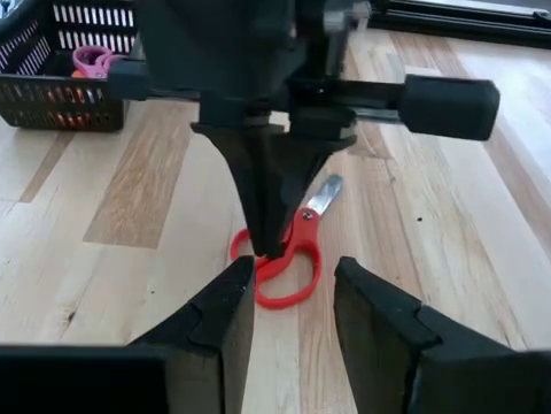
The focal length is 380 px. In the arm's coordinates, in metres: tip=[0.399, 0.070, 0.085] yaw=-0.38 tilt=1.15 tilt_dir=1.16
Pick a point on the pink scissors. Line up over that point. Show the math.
Pink scissors: at (94, 58)
Going straight down, the gripper lands at: (262, 393)
Gap right in the image ~ -0.172 m
Gap up in the image ~ 0.308 m
Image right, in the arm's axes = (cos(yaw), sin(yaw)) = (cos(-0.38), sin(-0.38)) = (0.929, -0.371)
Image up, in the arm's axes = (-sin(yaw), cos(yaw)) = (0.371, 0.929)
Move = gap right * image right + gap up * image up = -0.172 * (0.929, -0.371) + 0.308 * (0.371, 0.929) = (-0.046, 0.350) m
New position = tip + move = (0.399, 0.070) + (-0.046, 0.350) = (0.353, 0.420) m
Length of the move = sqrt((-0.046)**2 + 0.350**2) = 0.353 m
Lined up before moving (within 0.02 m)? 0.353 >= 0.02, so no
